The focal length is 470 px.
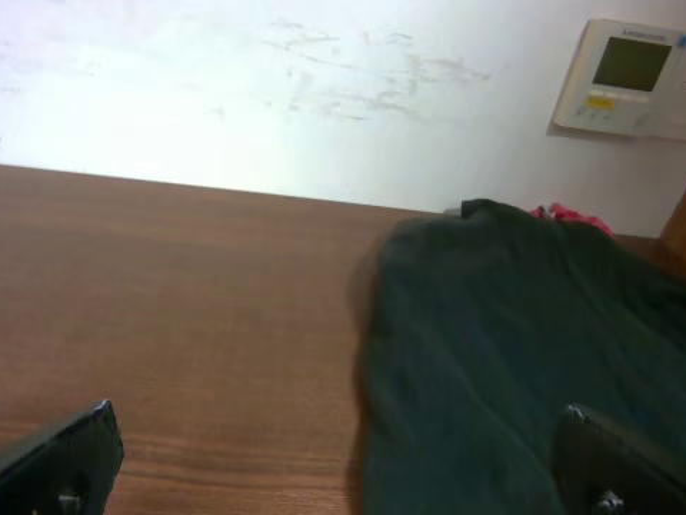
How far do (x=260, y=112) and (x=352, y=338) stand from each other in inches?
12.78

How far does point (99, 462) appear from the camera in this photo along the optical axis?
8.7 centimetres

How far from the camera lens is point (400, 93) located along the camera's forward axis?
0.568 metres

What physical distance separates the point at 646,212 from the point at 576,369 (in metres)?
0.427

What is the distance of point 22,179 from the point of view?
548mm

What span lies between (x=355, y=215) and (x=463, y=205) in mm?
151

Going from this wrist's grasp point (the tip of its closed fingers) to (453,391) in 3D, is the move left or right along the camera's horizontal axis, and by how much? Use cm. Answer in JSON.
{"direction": "right", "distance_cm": 8.1}

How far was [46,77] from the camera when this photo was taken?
52.9cm

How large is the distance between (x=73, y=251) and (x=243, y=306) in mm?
180

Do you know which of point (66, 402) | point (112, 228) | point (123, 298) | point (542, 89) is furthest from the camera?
point (542, 89)

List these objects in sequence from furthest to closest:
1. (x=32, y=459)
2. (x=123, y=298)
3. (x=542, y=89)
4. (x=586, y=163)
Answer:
1. (x=586, y=163)
2. (x=542, y=89)
3. (x=123, y=298)
4. (x=32, y=459)

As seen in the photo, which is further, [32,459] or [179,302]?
[179,302]

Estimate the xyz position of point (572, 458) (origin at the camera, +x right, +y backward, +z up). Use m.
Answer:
(0.044, -0.089, -0.038)

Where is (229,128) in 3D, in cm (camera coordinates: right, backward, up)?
(-14.1, -57.4, 16.1)

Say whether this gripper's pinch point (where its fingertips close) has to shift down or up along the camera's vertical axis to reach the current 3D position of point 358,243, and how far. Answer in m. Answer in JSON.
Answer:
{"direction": "up", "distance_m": 0.050}

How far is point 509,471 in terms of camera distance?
28.6cm

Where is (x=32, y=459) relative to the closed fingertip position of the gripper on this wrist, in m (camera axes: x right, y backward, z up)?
(-0.045, 0.027, 0.005)

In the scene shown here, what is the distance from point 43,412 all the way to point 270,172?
0.398 meters

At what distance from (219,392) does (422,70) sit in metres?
0.436

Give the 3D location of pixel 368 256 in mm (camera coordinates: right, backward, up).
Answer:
(27, -510, 1)

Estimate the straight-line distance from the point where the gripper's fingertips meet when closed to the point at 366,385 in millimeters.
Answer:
245

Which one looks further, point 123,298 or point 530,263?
point 530,263

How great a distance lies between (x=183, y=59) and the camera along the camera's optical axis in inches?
20.91

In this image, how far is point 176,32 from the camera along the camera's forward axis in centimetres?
51.6

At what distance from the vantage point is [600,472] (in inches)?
3.12

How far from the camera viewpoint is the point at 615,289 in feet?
1.569

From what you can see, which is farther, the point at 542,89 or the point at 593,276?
the point at 542,89
